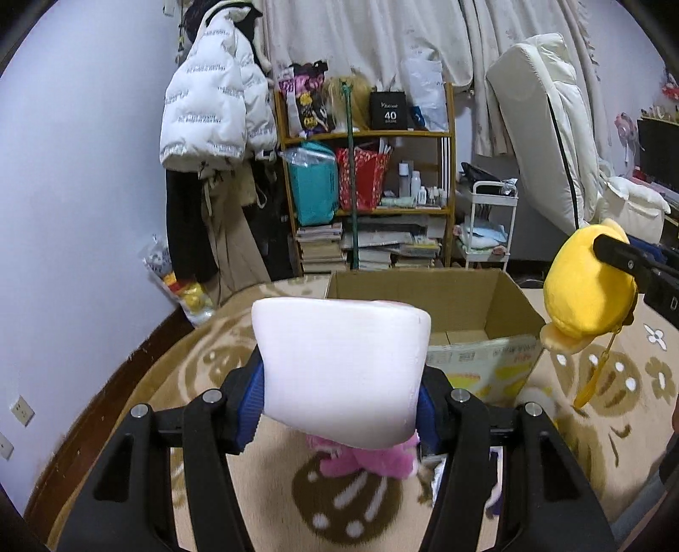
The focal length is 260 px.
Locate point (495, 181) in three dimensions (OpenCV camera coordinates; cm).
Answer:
(57.8, -34.6, 77.6)

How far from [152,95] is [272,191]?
83.2 centimetres

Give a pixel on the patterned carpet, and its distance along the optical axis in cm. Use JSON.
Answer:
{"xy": [211, 374], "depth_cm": 35.1}

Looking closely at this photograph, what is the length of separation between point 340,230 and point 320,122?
1.534 ft

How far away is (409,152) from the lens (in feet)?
3.792

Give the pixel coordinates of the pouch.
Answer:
[590, 292]

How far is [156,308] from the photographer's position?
1017 mm

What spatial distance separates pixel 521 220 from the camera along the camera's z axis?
1188 millimetres

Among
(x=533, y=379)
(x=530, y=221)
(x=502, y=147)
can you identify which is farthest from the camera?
(x=530, y=221)

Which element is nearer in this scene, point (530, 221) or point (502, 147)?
point (502, 147)

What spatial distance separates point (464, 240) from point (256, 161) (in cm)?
95.7

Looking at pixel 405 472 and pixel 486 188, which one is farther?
pixel 486 188

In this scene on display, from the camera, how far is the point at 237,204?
100.1 centimetres

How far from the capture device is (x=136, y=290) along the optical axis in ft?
2.938

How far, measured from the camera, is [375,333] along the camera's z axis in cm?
8.4

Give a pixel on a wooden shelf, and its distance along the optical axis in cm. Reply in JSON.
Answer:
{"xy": [364, 134], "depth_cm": 90.9}

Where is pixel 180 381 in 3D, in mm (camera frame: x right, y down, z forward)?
(-248, 167, 342)

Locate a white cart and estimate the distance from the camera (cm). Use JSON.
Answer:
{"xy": [492, 224], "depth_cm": 99.7}

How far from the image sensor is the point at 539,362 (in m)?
0.294

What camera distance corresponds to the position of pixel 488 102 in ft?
2.810

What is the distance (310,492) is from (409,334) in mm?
231

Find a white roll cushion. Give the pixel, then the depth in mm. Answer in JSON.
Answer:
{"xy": [339, 352], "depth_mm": 87}

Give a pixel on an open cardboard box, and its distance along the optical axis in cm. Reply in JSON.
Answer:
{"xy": [424, 297], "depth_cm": 35.3}
